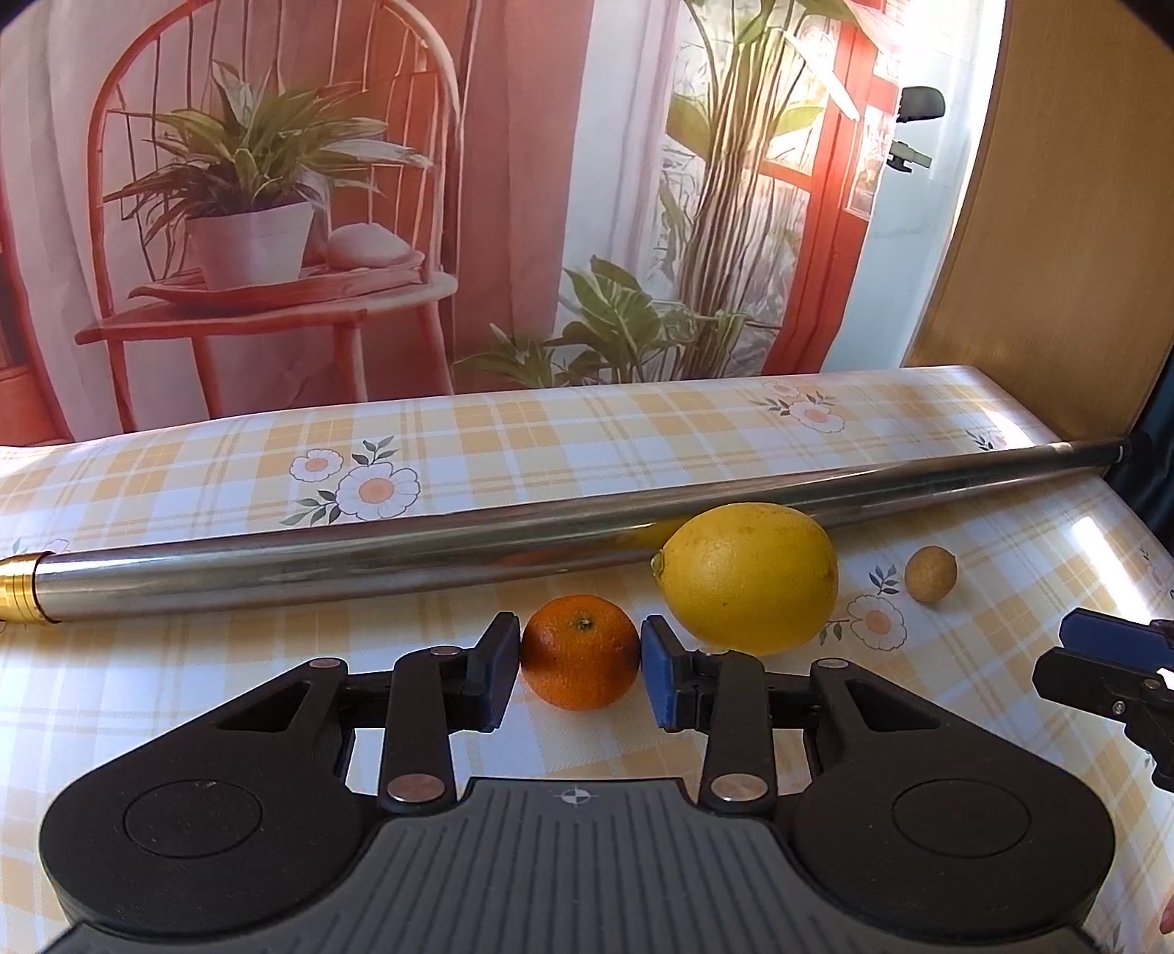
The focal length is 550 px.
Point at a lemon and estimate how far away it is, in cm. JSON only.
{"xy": [748, 577], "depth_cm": 16.4}
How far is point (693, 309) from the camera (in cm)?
61.3
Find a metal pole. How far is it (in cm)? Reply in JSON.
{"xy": [366, 561], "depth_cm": 18.0}
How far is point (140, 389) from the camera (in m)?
0.498
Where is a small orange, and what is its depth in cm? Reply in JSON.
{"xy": [579, 652], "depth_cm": 14.1}
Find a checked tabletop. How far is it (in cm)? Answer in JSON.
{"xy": [219, 660], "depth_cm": 16.1}
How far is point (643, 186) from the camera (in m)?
0.506
